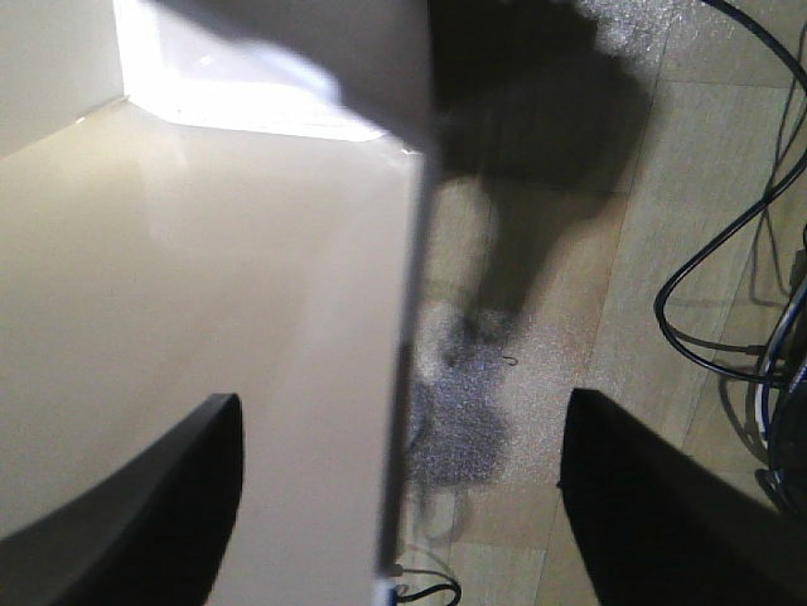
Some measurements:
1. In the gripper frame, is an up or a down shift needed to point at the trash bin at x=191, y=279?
down
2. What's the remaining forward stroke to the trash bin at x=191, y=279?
approx. 216 millimetres
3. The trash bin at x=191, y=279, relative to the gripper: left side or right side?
left
